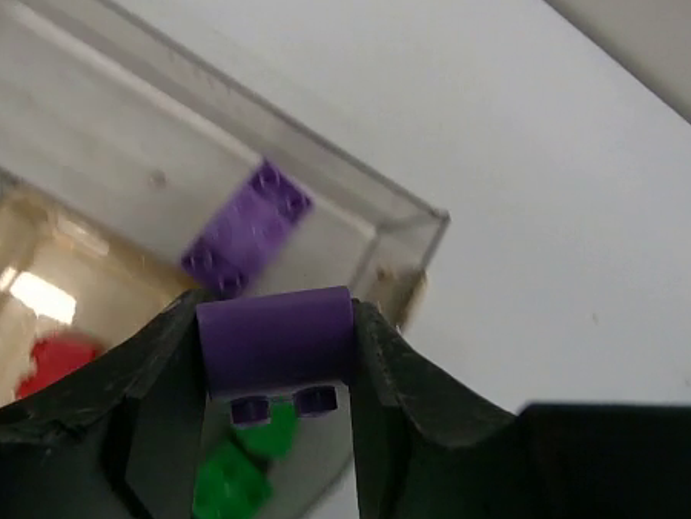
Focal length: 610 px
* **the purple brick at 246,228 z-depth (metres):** 0.25
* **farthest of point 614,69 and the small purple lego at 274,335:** point 614,69
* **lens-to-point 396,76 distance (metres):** 0.32
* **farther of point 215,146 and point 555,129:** point 555,129
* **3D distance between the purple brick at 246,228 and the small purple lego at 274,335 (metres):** 0.13
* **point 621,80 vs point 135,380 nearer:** point 135,380
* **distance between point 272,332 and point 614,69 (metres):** 0.33
